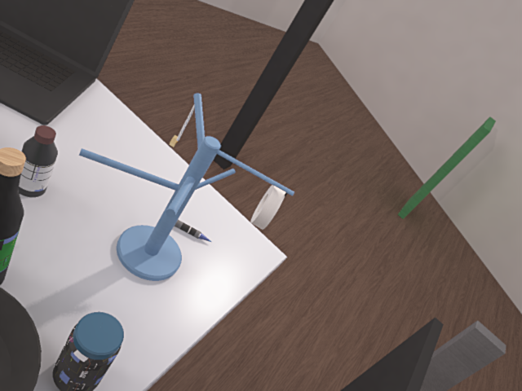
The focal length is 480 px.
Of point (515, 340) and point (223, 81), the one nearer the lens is point (515, 340).
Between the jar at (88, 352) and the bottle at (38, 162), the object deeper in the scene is the bottle.
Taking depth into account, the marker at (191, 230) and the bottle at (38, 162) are 0.30 m apart.
